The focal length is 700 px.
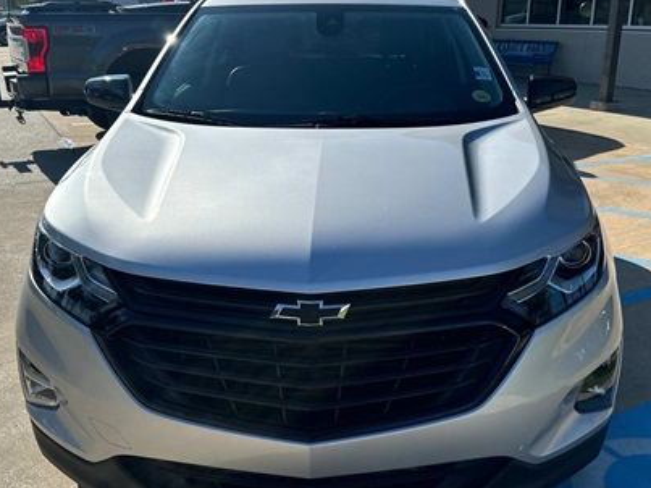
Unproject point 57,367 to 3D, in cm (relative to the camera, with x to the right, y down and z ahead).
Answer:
(-76, 35, 202)

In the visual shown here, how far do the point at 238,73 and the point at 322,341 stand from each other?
1.82 m

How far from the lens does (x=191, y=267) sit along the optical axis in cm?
187

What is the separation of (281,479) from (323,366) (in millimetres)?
333

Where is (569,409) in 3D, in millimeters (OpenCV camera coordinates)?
(702, 476, 2007)

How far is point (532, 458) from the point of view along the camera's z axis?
1959mm

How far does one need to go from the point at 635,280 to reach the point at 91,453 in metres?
3.56

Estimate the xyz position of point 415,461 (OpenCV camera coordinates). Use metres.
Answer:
(0.24, 0.58, 1.87)

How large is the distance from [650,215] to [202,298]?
4.93 m

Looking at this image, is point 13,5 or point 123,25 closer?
point 123,25

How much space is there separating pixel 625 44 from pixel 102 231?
47.2 feet

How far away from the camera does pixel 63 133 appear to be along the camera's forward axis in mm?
9770

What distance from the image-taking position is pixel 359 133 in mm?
2649

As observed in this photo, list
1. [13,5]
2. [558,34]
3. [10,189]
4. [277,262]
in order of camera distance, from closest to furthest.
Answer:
1. [277,262]
2. [10,189]
3. [558,34]
4. [13,5]

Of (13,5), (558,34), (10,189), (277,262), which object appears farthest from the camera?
(13,5)

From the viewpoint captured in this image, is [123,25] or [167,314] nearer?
[167,314]

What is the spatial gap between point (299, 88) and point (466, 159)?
985 mm

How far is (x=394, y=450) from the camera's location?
1.86 metres

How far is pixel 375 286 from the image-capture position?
180 centimetres

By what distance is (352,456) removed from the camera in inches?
72.8

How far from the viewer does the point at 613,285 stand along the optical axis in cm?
222

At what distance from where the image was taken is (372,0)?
368 centimetres

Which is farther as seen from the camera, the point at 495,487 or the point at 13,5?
the point at 13,5
